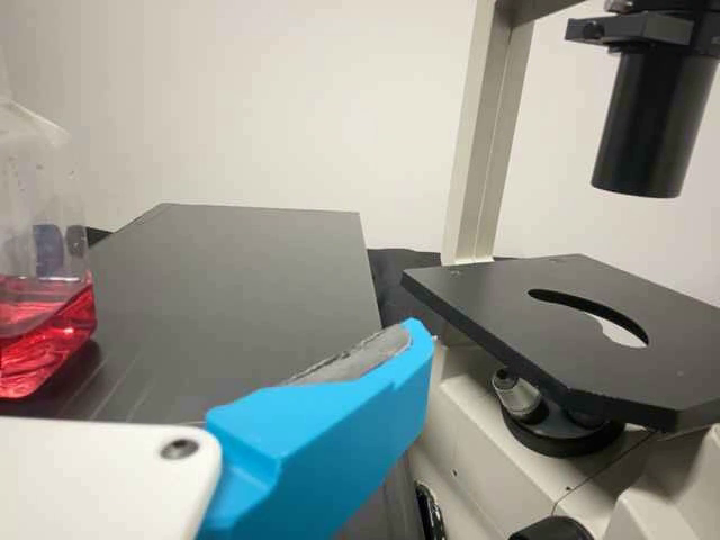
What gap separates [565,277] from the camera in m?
0.38

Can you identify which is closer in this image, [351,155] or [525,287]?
[525,287]

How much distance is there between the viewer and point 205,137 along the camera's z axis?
838 mm

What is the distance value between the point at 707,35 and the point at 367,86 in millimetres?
630

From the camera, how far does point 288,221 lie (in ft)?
1.98

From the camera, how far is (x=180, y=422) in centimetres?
23.2

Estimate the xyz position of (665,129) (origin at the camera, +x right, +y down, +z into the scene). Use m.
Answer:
(0.154, -0.070, 0.251)

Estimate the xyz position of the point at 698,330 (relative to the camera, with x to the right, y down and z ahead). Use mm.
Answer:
(205, 37, 302)

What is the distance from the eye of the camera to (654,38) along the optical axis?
0.23 m

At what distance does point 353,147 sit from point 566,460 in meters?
0.65

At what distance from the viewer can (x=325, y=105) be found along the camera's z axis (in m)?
0.82

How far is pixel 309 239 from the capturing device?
1.748ft

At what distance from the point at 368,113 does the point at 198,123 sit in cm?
28.6

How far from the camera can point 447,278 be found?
36.4 cm

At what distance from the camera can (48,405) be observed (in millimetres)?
237

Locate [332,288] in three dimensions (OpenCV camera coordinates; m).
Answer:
(-0.023, 0.016, 0.399)

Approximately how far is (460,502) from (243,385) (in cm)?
20.4

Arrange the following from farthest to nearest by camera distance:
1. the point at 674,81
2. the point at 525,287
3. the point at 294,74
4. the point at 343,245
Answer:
1. the point at 294,74
2. the point at 343,245
3. the point at 525,287
4. the point at 674,81

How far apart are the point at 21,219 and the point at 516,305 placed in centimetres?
28.1

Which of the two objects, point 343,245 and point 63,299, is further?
point 343,245

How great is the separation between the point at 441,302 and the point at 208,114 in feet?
2.13

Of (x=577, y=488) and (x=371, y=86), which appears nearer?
(x=577, y=488)

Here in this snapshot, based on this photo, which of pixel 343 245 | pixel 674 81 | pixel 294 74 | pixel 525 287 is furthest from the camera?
pixel 294 74
